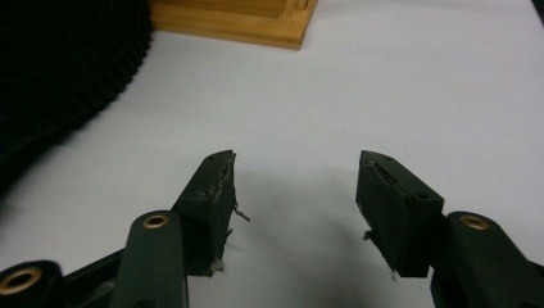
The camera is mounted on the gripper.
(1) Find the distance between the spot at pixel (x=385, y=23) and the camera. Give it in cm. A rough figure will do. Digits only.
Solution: 21
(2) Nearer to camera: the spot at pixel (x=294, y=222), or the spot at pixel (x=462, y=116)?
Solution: spot at pixel (x=294, y=222)
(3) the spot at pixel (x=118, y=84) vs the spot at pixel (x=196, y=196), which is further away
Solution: spot at pixel (x=118, y=84)
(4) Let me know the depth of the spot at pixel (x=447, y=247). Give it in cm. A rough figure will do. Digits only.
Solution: 6
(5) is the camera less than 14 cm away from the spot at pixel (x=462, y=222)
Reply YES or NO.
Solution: YES
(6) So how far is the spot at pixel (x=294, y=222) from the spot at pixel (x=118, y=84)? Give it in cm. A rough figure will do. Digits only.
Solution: 13
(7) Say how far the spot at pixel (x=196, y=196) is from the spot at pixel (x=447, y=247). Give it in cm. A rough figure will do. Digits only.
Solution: 6
